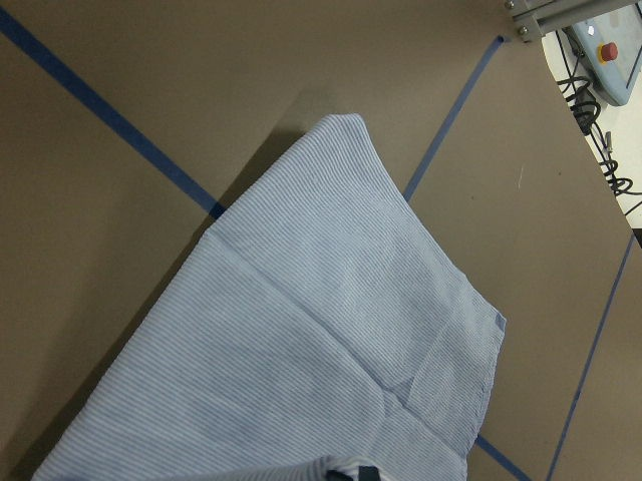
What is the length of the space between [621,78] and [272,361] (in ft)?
2.788

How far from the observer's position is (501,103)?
499mm

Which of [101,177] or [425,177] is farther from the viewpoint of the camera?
[425,177]

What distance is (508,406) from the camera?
514 mm

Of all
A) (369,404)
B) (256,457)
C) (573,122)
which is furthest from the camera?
(573,122)

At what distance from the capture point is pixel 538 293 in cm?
54.8

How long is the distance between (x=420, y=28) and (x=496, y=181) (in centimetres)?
17.6

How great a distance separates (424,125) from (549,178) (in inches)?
8.68

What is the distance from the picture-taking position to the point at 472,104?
18.53 inches

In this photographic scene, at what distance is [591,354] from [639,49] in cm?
62.5

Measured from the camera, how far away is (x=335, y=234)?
0.369m

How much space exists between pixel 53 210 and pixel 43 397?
0.336ft

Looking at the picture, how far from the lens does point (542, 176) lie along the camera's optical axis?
0.549 m

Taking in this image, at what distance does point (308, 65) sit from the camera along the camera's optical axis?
0.355 metres

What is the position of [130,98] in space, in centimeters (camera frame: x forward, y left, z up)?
(28.0, 11.4, 8.7)

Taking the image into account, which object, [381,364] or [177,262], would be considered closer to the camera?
[177,262]

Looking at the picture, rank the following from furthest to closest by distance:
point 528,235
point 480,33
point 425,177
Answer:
1. point 528,235
2. point 480,33
3. point 425,177

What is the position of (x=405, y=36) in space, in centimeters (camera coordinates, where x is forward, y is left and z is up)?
(41.5, -7.5, 18.4)

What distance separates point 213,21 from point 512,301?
0.409 m

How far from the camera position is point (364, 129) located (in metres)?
0.374

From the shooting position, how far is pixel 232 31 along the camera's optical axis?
318mm

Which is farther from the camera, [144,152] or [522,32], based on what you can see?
[522,32]

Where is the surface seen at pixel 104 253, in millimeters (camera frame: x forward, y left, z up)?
(272, 126, -6)
